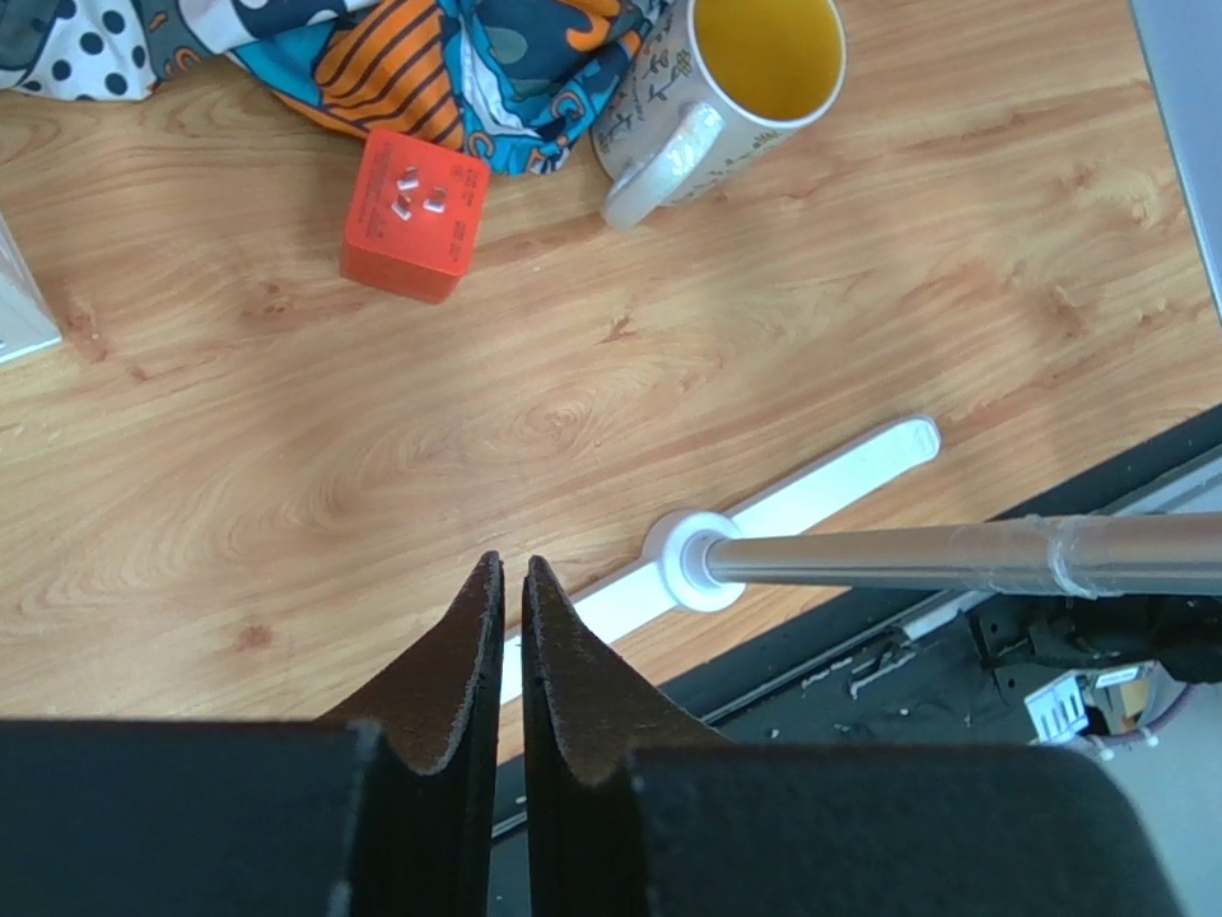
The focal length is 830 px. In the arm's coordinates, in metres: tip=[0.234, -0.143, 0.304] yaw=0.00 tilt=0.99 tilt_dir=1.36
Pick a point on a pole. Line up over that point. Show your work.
Pole: at (1199, 552)
Where the gripper would land: (344, 546)
Offset right in the picture ≈ 0.180 m
Offset up in the picture ≈ 0.004 m
Picture right, in the arm's axes = (cos(yaw), sin(yaw)) = (cos(0.00), sin(0.00)) = (1.000, 0.000)
Picture up, in the arm's axes = (-sin(yaw), cos(yaw)) = (0.000, 1.000)
Move = offset right × picture right + offset up × picture up = 0.180 × (1.000, 0.000) + 0.004 × (0.000, 1.000) = (0.180, 0.004) m
New position = tip + move = (0.234, -0.143) + (0.180, 0.004) = (0.414, -0.139) m
Distance to move = √(0.180² + 0.004²) = 0.180 m
Lined up before the move (within 0.02 m)? 0.180 ≥ 0.02, so no
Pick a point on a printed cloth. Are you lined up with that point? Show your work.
Printed cloth: at (481, 74)
Where the gripper would land: (344, 546)
Offset right in the picture ≈ 0.055 m
Offset up in the picture ≈ 0.237 m
Picture right, in the arm's axes = (cos(yaw), sin(yaw)) = (cos(0.00), sin(0.00)) = (1.000, 0.000)
Picture up, in the arm's axes = (-sin(yaw), cos(yaw)) = (0.000, 1.000)
Move = offset right × picture right + offset up × picture up = 0.055 × (1.000, 0.000) + 0.237 × (0.000, 1.000) = (0.055, 0.237) m
New position = tip + move = (0.234, -0.143) + (0.055, 0.237) = (0.289, 0.094) m
Distance to move = √(0.055² + 0.237²) = 0.243 m
Lined up (within 0.02 m)? 0.243 ≥ 0.02, so no
